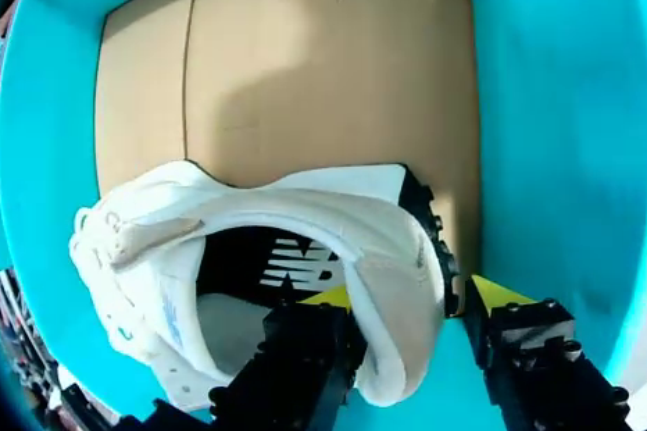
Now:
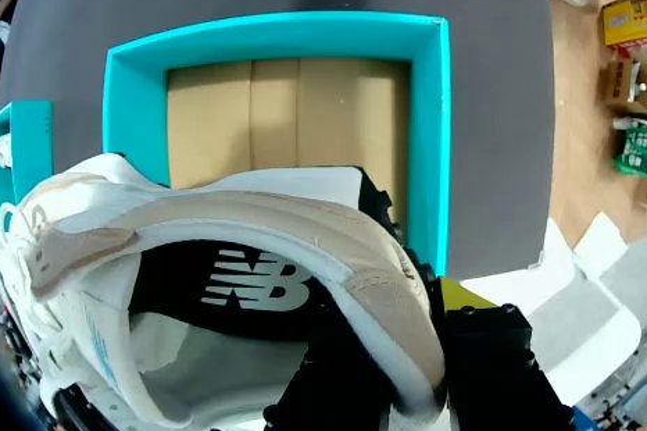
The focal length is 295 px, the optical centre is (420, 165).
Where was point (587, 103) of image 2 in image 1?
hidden
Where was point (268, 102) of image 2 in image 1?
[214, 20]
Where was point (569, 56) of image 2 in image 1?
hidden
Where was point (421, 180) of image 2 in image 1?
[533, 123]
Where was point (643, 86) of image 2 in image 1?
out of view
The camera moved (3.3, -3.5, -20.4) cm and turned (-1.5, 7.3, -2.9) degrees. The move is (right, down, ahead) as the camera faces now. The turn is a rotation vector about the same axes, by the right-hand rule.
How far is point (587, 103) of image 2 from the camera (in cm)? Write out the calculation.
In image 1: hidden, so can't triangulate
Estimated depth ≈ 134.8 cm
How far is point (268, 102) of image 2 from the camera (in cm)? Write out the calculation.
In image 1: (214, 20)
Lens distortion: too large to triangulate
Estimated depth ≈ 33.7 cm
